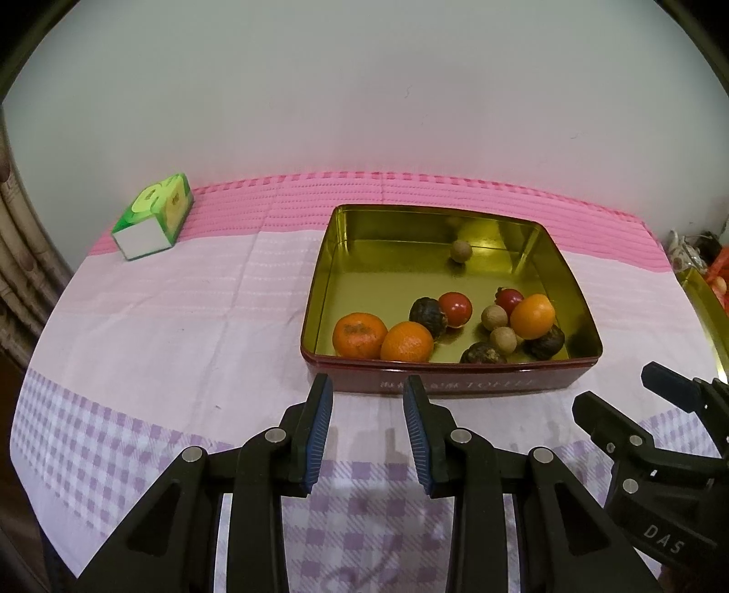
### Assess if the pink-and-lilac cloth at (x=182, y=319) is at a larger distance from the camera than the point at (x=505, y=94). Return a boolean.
False

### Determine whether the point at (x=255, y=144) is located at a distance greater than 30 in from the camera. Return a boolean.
False

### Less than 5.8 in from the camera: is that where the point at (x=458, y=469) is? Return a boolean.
True

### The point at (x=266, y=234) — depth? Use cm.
32.4 cm.

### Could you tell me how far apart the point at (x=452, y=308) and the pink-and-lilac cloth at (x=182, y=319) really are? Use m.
0.262 m.

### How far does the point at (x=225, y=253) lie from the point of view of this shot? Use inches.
12.0 in.

